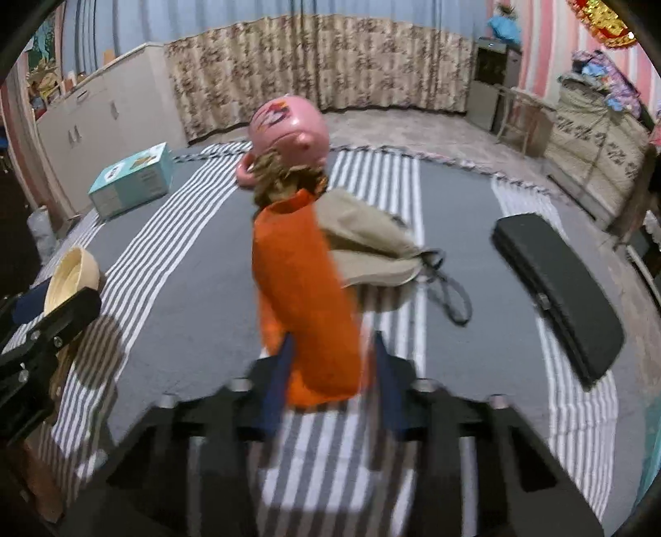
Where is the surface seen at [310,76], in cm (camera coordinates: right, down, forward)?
(-17.0, -160.5, 164.6)

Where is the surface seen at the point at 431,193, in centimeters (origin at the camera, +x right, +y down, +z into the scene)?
(9.5, -7.3, 22.1)

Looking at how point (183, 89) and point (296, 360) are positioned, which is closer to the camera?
point (296, 360)

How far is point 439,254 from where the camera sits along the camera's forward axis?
6.68 inches

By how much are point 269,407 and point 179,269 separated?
0.474 ft

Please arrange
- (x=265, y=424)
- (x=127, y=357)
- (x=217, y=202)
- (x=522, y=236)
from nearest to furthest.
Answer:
(x=265, y=424) < (x=127, y=357) < (x=522, y=236) < (x=217, y=202)

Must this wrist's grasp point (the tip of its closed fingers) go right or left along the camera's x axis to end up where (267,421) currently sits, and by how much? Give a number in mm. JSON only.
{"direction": "left", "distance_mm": 20}

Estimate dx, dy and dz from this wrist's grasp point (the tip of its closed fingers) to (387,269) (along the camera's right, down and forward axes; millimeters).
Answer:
(29, -37, 7)

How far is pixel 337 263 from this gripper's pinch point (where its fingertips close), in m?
0.04

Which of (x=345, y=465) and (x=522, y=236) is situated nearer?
(x=345, y=465)

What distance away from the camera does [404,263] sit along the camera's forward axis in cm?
13.8

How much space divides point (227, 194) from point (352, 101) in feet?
7.48

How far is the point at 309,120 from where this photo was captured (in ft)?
0.65

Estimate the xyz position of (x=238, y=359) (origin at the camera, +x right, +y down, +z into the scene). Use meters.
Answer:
(-0.050, 0.048, 0.125)

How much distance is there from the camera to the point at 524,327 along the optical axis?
129mm

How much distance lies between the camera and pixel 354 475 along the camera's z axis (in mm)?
87

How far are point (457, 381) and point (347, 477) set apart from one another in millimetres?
74

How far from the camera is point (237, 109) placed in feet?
5.53

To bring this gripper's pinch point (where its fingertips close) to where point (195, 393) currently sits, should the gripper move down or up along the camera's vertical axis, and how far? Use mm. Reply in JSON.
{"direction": "down", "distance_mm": 29}

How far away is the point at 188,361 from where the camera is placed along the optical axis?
0.402ft

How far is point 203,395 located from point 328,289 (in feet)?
0.29

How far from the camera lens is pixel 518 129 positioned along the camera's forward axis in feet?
5.20

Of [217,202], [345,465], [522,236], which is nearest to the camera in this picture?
[345,465]

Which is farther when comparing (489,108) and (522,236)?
(489,108)

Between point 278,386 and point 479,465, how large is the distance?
7.3cm

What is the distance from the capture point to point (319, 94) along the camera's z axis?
1.80m

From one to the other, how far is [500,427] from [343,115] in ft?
7.67
